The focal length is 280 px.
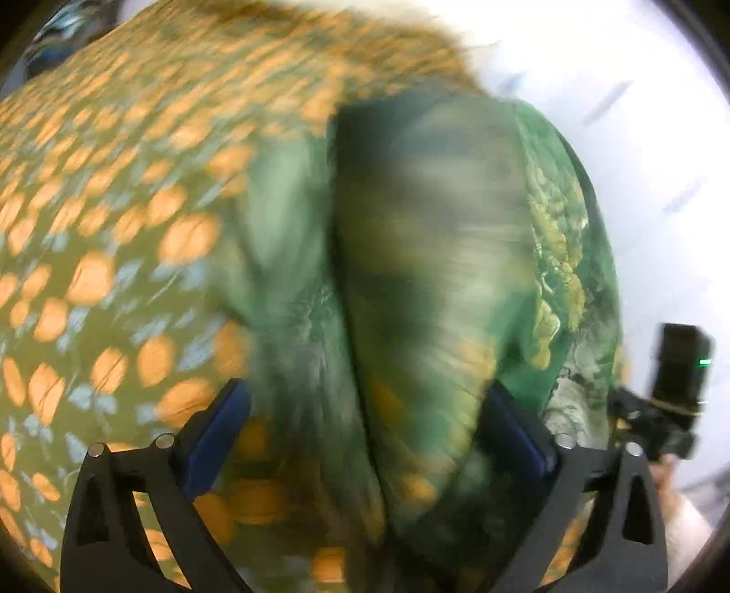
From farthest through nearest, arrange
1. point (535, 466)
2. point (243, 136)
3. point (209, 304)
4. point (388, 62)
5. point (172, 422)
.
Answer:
point (388, 62) > point (243, 136) > point (209, 304) > point (172, 422) > point (535, 466)

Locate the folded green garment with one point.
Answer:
[438,283]

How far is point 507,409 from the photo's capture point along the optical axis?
8.6 centimetres

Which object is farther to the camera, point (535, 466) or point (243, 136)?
point (243, 136)

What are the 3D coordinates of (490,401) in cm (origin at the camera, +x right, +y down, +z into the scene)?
(4.9, 3.7, 9.5)

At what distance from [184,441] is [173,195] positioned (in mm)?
249

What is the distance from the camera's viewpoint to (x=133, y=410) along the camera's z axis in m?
0.135

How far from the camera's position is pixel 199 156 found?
252mm

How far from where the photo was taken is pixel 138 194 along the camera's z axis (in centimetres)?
19.8

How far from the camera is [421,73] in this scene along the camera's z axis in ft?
2.995

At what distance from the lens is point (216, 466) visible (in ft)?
0.247

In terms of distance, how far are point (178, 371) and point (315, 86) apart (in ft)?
1.976

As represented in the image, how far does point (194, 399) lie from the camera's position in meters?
0.160

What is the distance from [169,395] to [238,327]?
0.242 ft

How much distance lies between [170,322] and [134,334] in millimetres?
32

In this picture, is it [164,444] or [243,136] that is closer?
[164,444]

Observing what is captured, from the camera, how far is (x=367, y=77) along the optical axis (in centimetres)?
63.2

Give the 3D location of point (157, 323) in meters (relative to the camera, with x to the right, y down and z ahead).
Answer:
(-0.151, 0.015, 0.168)
